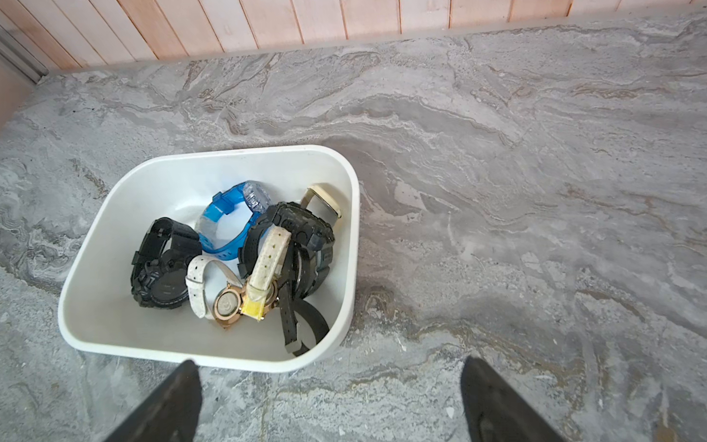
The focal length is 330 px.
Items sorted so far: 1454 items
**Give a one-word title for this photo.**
Watches

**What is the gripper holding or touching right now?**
Nothing

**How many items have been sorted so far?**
1454 items

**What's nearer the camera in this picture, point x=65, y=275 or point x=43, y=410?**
Point x=43, y=410

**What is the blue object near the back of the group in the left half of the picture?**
It is a blue strap, looped like a watch band, with a clear part at one end.

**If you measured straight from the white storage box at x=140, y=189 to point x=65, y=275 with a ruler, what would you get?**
~147 mm

